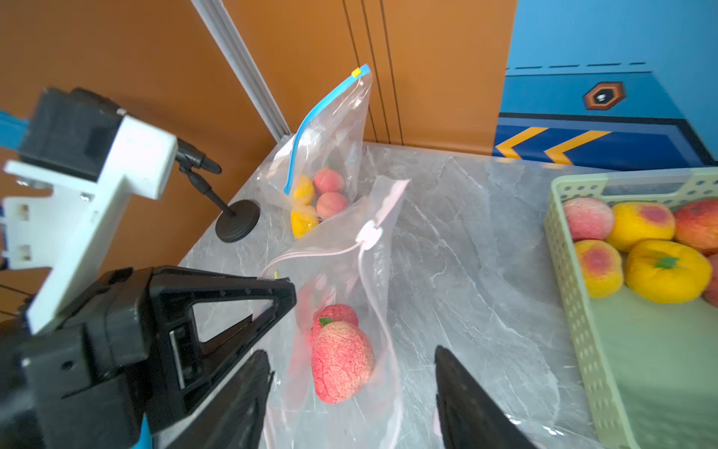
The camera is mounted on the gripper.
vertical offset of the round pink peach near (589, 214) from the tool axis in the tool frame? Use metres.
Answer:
Move 0.053 m down.
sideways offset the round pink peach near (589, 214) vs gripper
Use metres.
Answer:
That's 0.309 m right.
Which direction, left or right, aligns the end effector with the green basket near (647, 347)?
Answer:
Right, no doubt.
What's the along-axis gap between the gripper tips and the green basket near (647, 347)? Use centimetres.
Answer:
13.8 cm more.
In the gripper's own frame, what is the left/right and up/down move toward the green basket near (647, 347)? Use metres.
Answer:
Shift 0.338 m right and 0.163 m down.
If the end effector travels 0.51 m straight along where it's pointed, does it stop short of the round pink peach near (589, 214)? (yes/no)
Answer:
no
